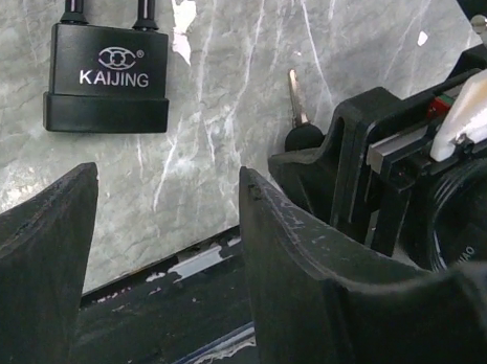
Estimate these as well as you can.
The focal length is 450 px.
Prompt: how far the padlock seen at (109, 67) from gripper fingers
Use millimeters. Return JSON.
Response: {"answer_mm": 72}

